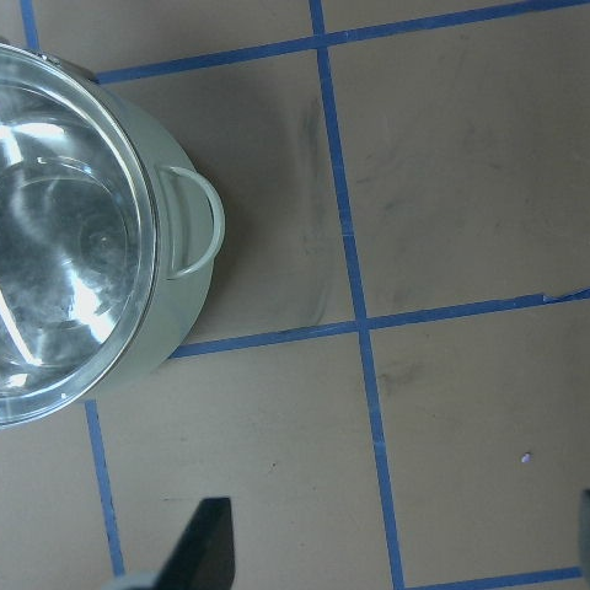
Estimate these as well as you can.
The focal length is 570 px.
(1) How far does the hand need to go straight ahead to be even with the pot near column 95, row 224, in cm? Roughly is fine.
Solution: Roughly 28cm.
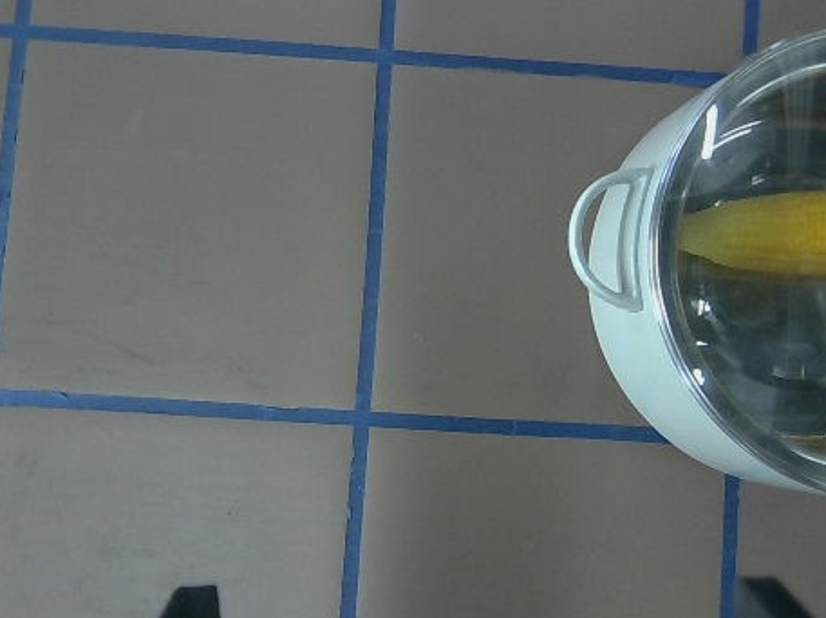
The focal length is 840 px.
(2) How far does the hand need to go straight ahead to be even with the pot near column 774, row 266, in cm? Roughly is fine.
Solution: Roughly 32cm.
